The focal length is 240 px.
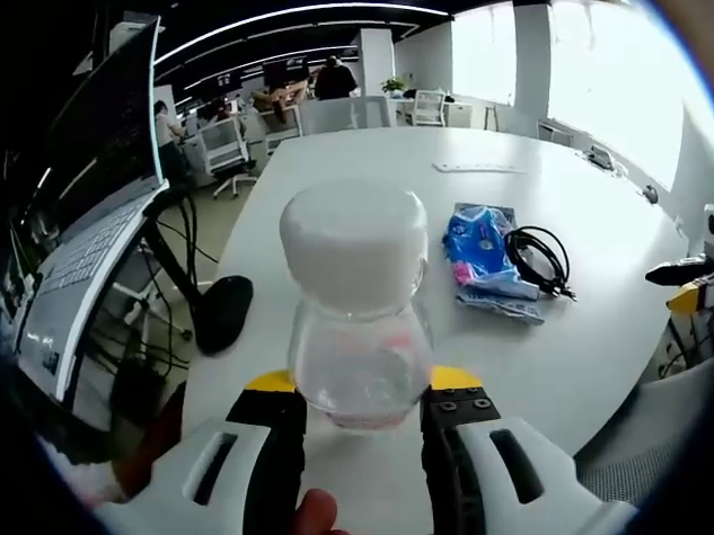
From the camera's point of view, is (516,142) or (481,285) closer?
(481,285)

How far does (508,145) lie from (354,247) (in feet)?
3.503

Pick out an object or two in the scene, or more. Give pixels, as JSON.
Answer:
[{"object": "bottle", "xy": [358, 305]}]

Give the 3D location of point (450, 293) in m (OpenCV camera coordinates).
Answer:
(0.101, 0.028, 0.244)

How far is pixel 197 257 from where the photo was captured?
1656 mm

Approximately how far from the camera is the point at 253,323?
0.235 meters

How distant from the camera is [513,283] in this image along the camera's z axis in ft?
0.657

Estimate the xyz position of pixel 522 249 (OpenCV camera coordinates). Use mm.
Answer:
(226, -24, 268)

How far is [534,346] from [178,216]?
126.29 inches

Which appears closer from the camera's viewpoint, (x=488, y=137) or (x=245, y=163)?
(x=488, y=137)

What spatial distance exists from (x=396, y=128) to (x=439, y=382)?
1.051 metres

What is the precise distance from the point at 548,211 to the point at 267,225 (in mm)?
546

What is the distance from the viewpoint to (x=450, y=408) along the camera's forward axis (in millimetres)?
70

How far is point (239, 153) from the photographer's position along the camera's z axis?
2.119 m

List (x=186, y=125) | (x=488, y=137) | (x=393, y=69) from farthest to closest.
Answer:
(x=393, y=69) > (x=186, y=125) > (x=488, y=137)

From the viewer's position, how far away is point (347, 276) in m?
0.054

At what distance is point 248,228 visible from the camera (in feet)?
1.246

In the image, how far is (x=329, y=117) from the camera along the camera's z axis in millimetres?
952
